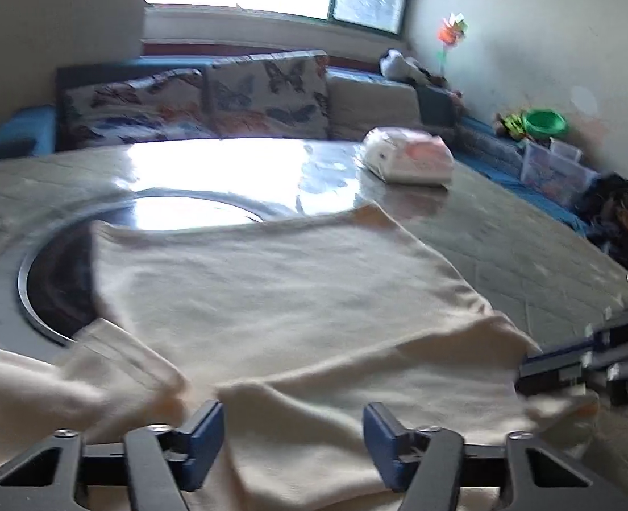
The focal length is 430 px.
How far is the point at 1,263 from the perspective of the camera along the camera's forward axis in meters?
0.286

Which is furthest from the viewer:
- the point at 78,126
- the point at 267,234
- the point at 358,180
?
the point at 78,126

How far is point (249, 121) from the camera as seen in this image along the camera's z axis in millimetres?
1875

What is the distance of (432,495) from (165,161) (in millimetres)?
542

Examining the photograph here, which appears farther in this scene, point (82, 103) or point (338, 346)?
point (82, 103)

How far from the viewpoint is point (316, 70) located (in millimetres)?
1988

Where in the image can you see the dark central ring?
[53, 295]

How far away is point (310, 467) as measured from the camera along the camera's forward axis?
0.543 ft

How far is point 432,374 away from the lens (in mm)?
240

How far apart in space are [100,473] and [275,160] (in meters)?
0.546

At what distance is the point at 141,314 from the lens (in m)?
0.255

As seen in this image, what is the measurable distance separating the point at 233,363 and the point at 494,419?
0.154m

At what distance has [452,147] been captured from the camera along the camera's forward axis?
250.9cm

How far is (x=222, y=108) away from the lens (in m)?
1.819

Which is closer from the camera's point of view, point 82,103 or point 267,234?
point 267,234

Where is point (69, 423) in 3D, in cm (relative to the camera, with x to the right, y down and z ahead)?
(-10.9, 7.2, 15.4)

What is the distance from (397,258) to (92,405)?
27.6 cm

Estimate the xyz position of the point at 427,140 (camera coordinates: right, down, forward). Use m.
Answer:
(0.168, -0.174, 0.602)
